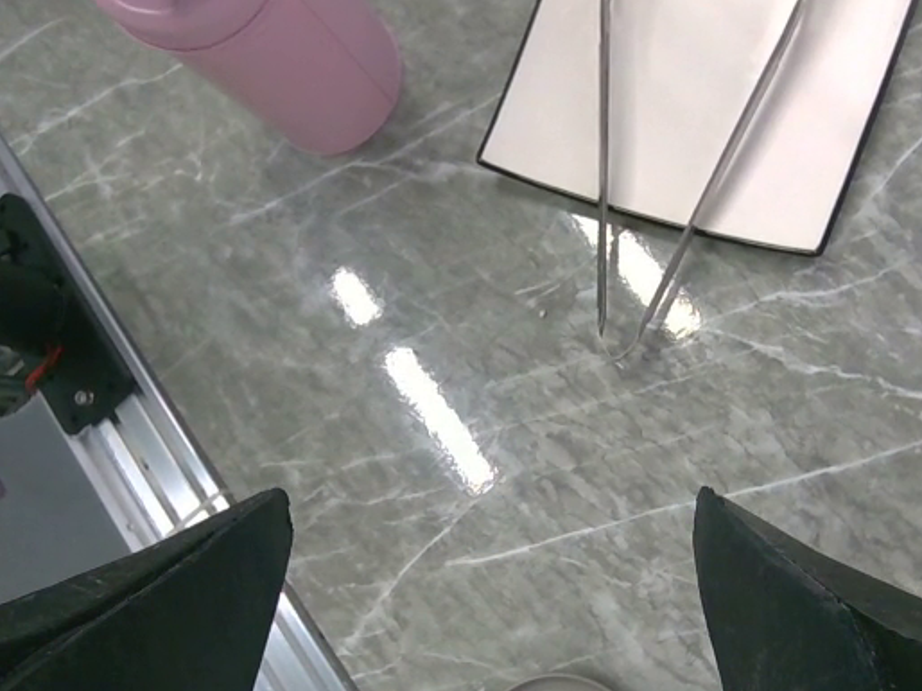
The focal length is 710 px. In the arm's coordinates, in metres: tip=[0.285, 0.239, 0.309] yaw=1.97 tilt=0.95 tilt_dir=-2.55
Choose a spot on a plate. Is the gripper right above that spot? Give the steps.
Plate: at (687, 85)
Where the gripper would land: (631, 475)
Gap right in the image ≈ 0.036 m
Gap up in the image ≈ 0.235 m
Image right, in the arm's axes = (cos(yaw), sin(yaw)) = (cos(1.97), sin(1.97)) = (-0.389, 0.921)
Image up, in the arm's axes = (-sin(yaw), cos(yaw)) = (-0.921, -0.389)
Move = gap right · image right + gap up · image up = 0.036 · (-0.389, 0.921) + 0.235 · (-0.921, -0.389) = (-0.230, -0.058) m
Target = tip + move = (0.285, 0.239) + (-0.230, -0.058) = (0.055, 0.181) m
Length of the move = √((-0.230)² + (-0.058)²) = 0.237 m
Lined up (within 0.02 m)? 0.237 ≥ 0.02, so no
